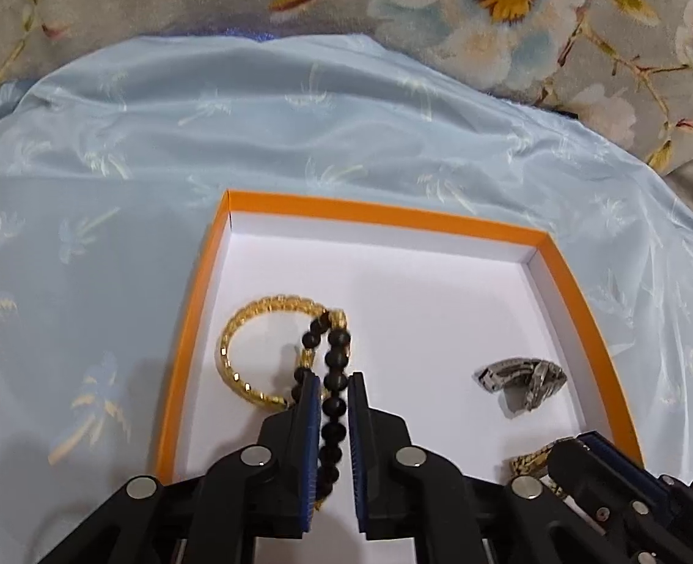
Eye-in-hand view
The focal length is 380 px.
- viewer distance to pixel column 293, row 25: 12 inches
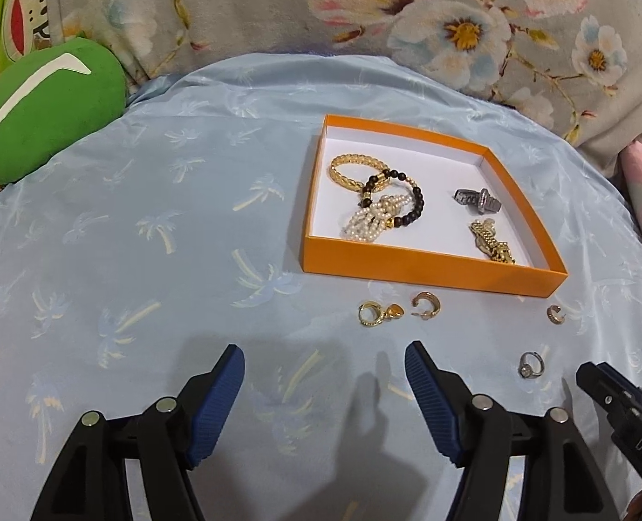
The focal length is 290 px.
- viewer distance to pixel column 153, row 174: 10 inches
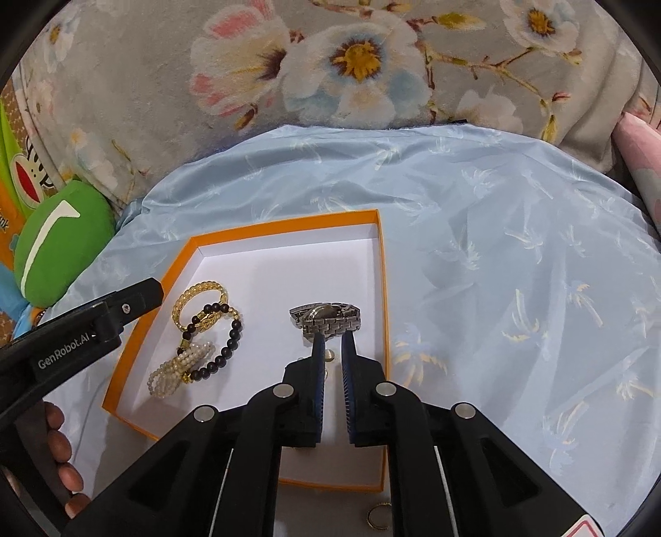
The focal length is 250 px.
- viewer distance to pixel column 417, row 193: 10 inches
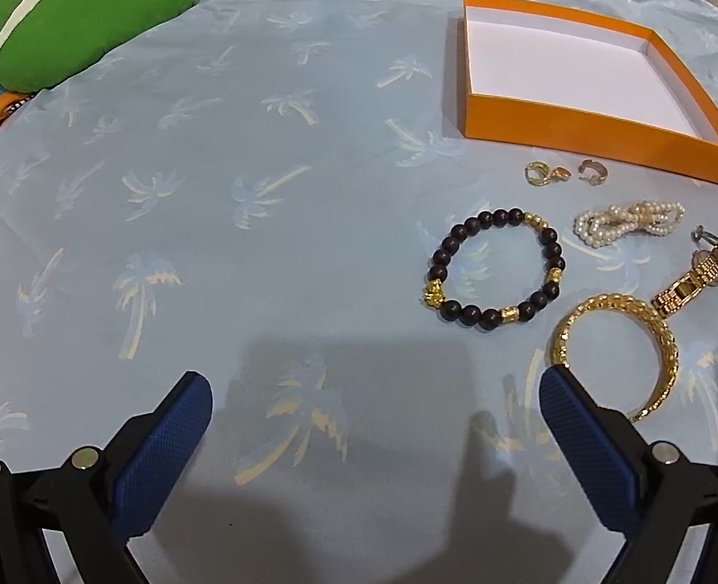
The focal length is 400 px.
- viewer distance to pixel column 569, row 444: 3 inches
